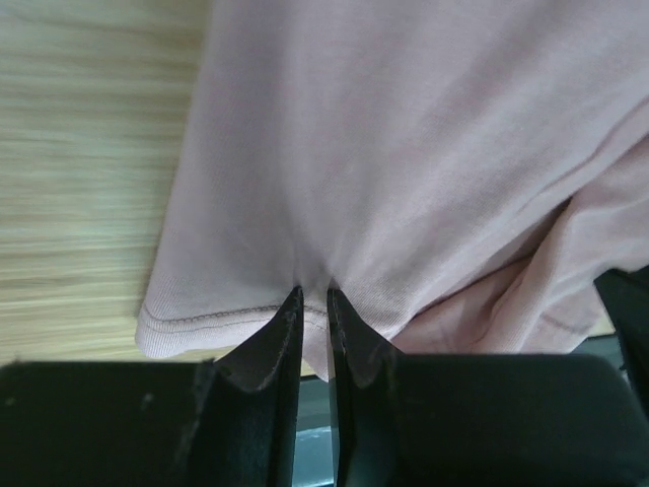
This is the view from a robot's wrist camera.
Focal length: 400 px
**Question:** is point (x=316, y=264) behind point (x=167, y=67) depth-wise
**Answer:** yes

**Question:** is point (x=61, y=250) behind point (x=384, y=273) depth-wise
**Answer:** no

**Question:** is point (x=387, y=80) behind point (x=545, y=244) depth-wise
**Answer:** no

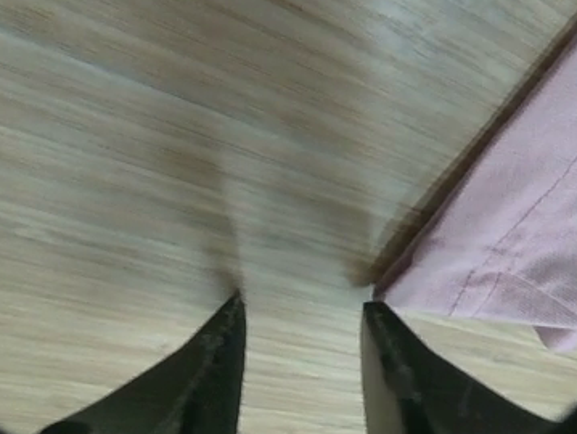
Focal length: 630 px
**Question:** is point (x=569, y=74) behind point (x=534, y=322) depth-wise
**Answer:** no

**Question:** is point (x=529, y=40) behind point (x=61, y=412) depth-wise
**Answer:** no

**Question:** is point (x=85, y=76) behind point (x=320, y=229) depth-wise
**Answer:** no

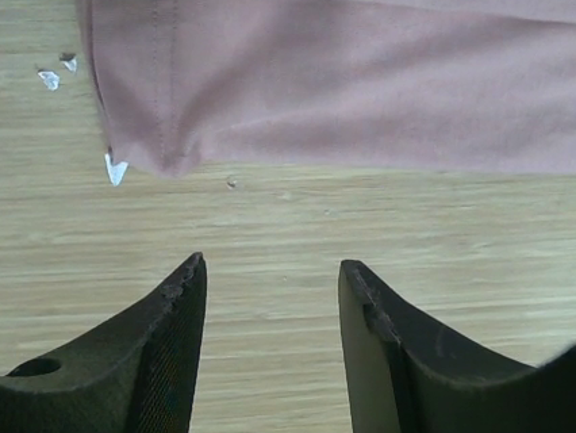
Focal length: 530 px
**Question:** is point (x=106, y=56) behind point (x=409, y=390) depth-wise
**Answer:** yes

**Question:** is point (x=106, y=122) behind point (x=191, y=330) depth-wise
**Answer:** yes

**Question:** is point (x=65, y=108) behind point (x=288, y=301) depth-wise
**Answer:** no

